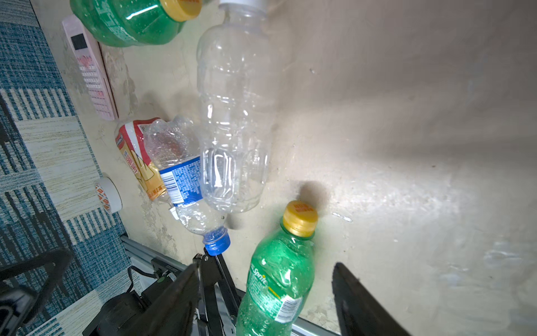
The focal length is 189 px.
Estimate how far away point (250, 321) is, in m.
0.186
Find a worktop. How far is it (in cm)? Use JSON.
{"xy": [407, 189], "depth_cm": 13.3}
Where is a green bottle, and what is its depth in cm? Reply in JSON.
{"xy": [279, 276], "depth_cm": 16.4}
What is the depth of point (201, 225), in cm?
21.1
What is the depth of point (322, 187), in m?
0.169
